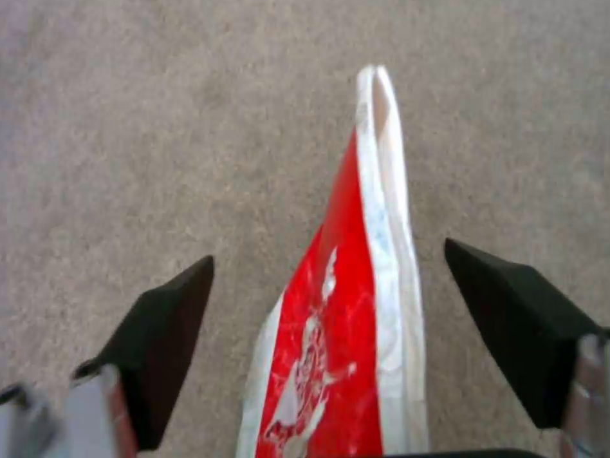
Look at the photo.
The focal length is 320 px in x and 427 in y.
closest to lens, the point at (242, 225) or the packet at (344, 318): the packet at (344, 318)
